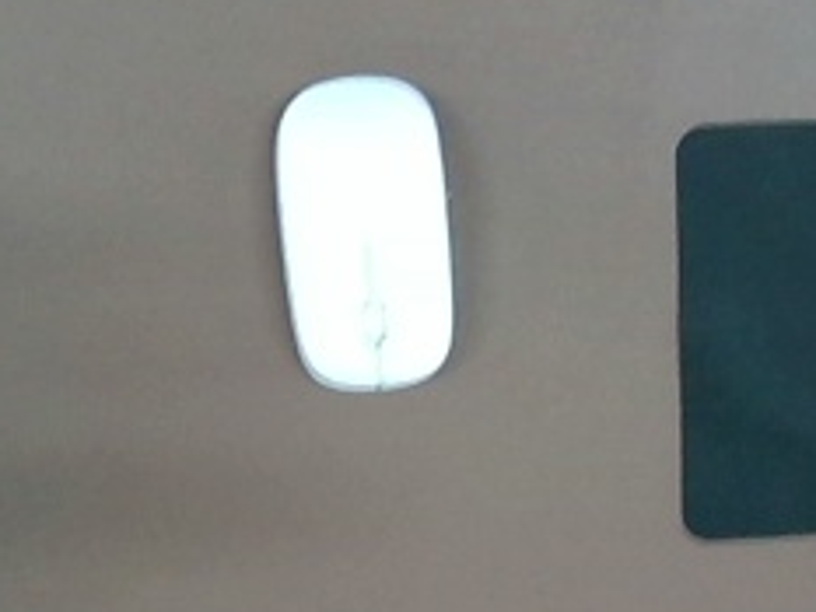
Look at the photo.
Operator: Hey, how wide's the white oval mouse?
Robot: That'd be about 6.0 cm.
Operator: how long is the thing, the white oval mouse
Robot: Somewhere around 11.5 cm.
